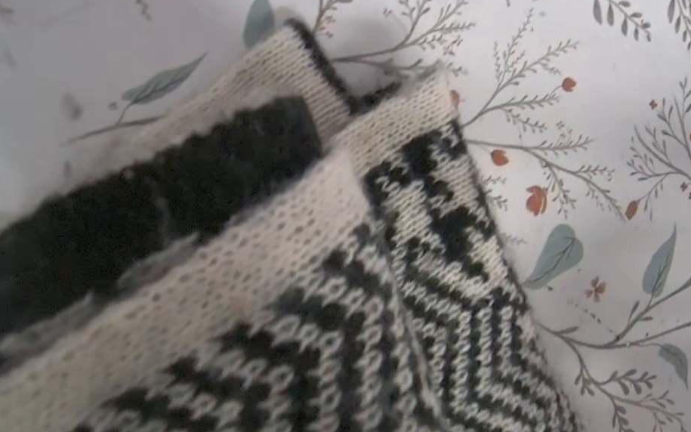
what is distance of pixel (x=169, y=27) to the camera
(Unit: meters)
Roughly 0.159 meters.

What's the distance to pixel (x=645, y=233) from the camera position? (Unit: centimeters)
Roughly 21.7 centimeters.

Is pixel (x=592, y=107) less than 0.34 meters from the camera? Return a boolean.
True

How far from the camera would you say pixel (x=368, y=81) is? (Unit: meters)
Roughly 0.179 meters.

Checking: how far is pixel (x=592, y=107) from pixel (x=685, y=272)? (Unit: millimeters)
Roughly 84 millimeters.

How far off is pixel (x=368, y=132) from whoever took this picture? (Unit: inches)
Roughly 6.8 inches.

